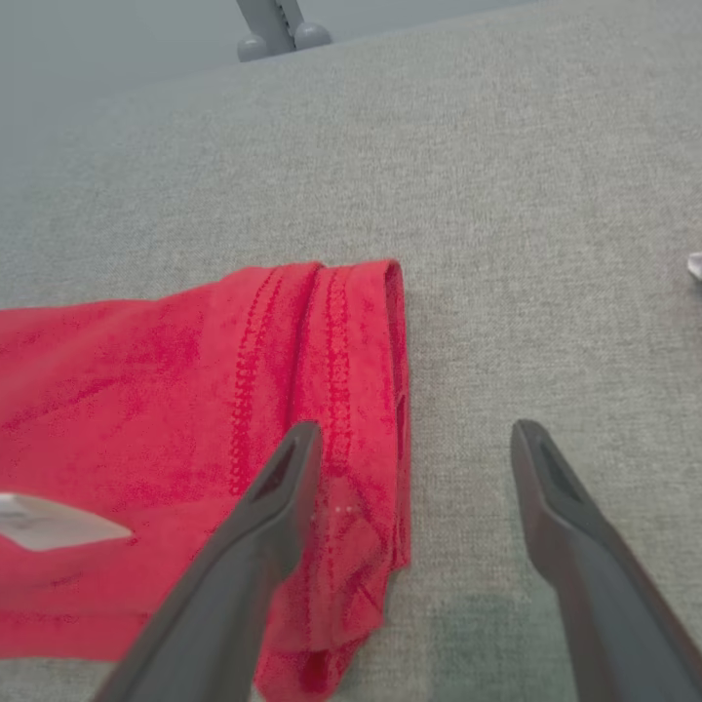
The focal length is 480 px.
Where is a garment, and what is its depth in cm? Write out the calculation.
Pixel: (74, 391)
Opposite edges: (97, 302), (97, 659)
Apparent span = 659 - 302 = 357 px
Actual span ≈ 10.8 cm
Distance from the camera = focal length × actual span / apparent span = 480 × 10.8 / 357 = 14.5 cm
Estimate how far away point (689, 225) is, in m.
0.149
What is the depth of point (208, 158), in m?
0.216
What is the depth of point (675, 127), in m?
0.171
